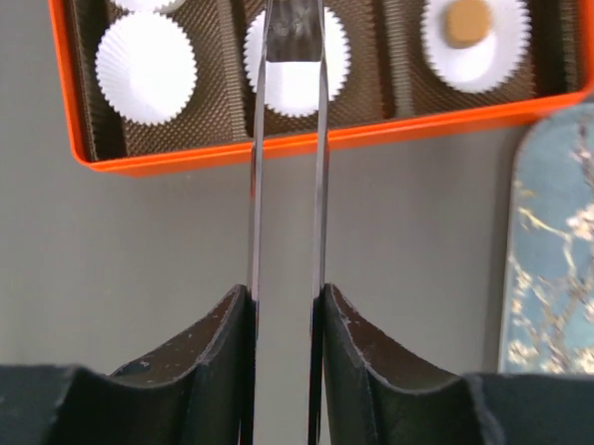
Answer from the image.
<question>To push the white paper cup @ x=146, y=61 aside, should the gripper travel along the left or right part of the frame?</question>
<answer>left</answer>
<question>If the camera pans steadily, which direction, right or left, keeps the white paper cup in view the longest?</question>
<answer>left</answer>
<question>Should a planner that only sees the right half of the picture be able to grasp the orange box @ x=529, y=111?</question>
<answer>yes</answer>
